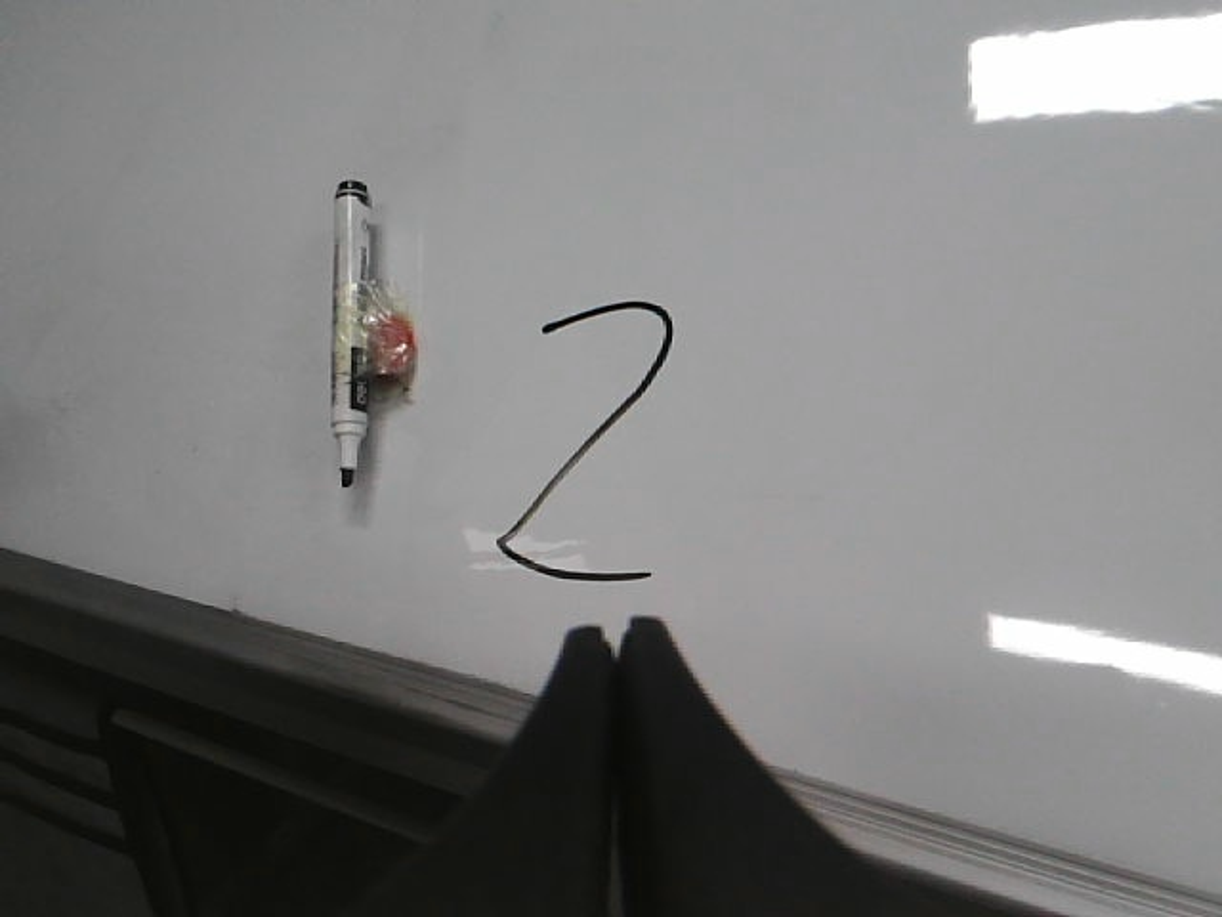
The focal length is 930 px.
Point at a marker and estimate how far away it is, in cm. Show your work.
Position in the image: (350, 339)
Edge pixels: (351, 180), (351, 482)
Apparent size = 482 − 180 = 302 px
Physical size ≈ 13.5 cm
Distance = focal length × physical size ÷ apparent size = 930 × 13.5 ÷ 302 = 41.6 cm
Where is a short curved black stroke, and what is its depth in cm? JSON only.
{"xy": [617, 306], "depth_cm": 37.3}
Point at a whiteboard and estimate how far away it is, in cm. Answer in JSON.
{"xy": [927, 415], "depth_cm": 31.1}
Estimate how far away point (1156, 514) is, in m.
0.28
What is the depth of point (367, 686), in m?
0.38
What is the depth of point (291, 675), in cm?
39.3
